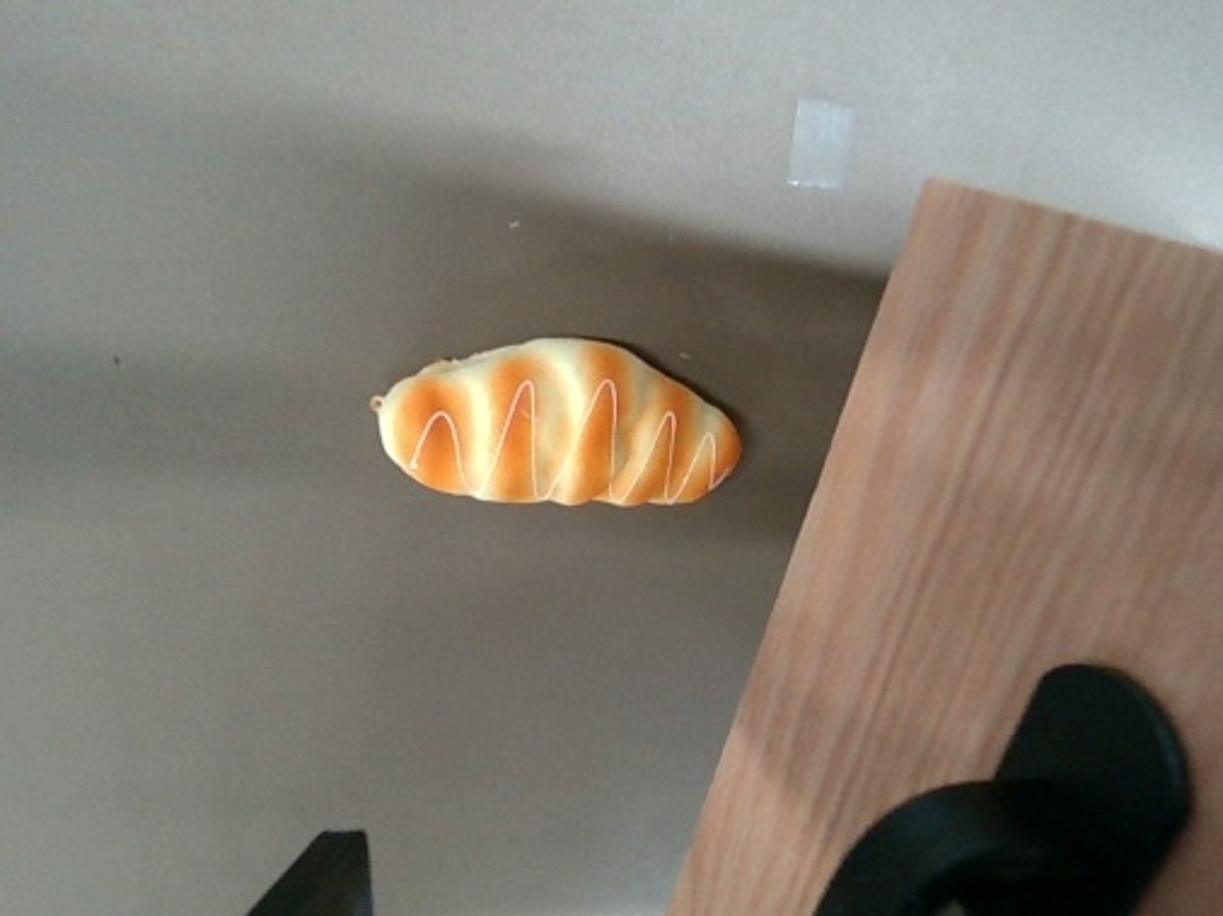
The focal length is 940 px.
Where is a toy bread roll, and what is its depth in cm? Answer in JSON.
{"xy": [559, 424], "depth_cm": 32.9}
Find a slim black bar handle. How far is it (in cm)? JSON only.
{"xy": [1091, 762], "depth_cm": 13.3}
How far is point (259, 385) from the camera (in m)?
0.33
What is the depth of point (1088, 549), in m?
0.14
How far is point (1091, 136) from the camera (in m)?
0.39
